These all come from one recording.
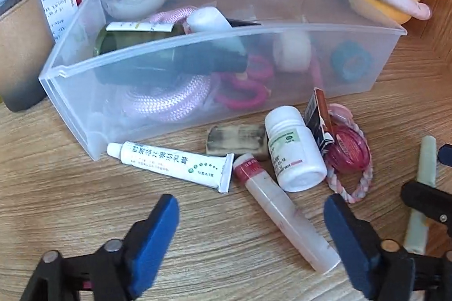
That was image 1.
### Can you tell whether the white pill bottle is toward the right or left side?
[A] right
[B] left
[A]

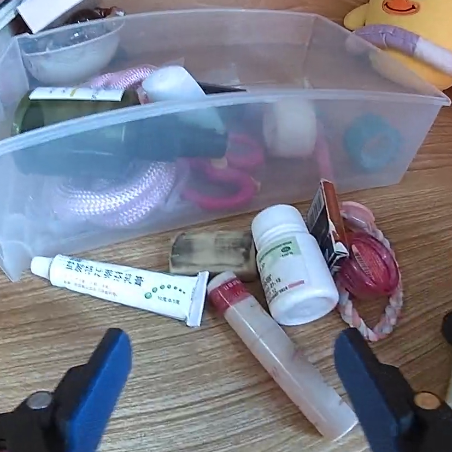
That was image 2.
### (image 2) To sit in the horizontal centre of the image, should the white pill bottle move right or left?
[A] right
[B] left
[B]

